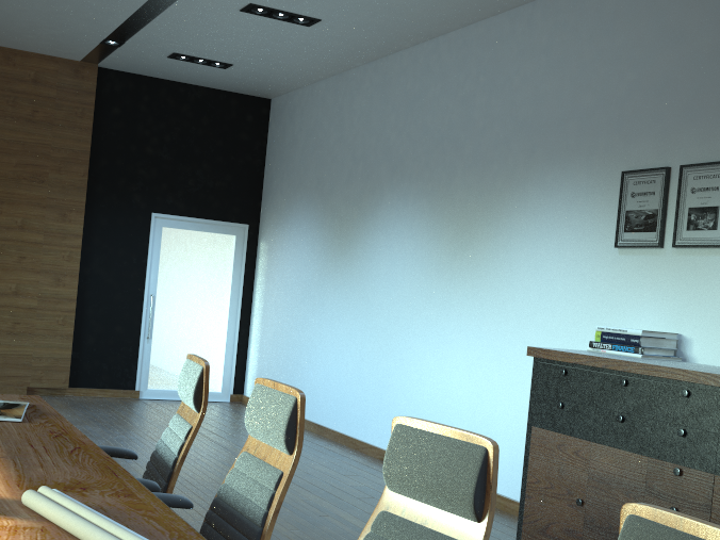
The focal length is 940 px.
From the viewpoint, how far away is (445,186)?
7.88m

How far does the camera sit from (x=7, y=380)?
10014mm

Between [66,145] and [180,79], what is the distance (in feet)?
5.00

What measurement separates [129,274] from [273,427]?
8.08 metres

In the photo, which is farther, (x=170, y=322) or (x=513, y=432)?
(x=170, y=322)

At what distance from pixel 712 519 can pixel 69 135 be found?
8.08 metres

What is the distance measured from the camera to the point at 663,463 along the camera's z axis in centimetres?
459

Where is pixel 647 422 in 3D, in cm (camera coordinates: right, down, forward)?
(141, 75, 470)

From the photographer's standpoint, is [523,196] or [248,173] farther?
[248,173]

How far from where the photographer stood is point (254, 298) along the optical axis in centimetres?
1140

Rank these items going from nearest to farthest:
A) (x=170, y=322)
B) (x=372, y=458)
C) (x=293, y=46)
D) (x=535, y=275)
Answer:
(x=535, y=275) < (x=372, y=458) < (x=293, y=46) < (x=170, y=322)

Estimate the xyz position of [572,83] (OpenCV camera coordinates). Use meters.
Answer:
(1.46, -1.28, 6.60)

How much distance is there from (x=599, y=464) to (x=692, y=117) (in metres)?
2.13

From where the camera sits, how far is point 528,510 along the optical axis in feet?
17.8

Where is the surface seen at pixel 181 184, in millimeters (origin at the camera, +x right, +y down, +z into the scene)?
(-2089, -997, 10993)

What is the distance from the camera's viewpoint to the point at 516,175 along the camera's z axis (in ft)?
23.2

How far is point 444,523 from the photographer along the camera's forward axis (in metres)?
2.36

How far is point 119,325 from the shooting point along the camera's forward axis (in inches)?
420

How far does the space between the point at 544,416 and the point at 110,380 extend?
656 cm

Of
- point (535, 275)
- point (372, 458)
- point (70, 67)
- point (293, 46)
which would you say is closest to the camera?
point (535, 275)

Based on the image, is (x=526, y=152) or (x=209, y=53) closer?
(x=526, y=152)

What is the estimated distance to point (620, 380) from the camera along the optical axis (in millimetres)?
4861

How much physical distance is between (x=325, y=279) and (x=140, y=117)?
9.91ft
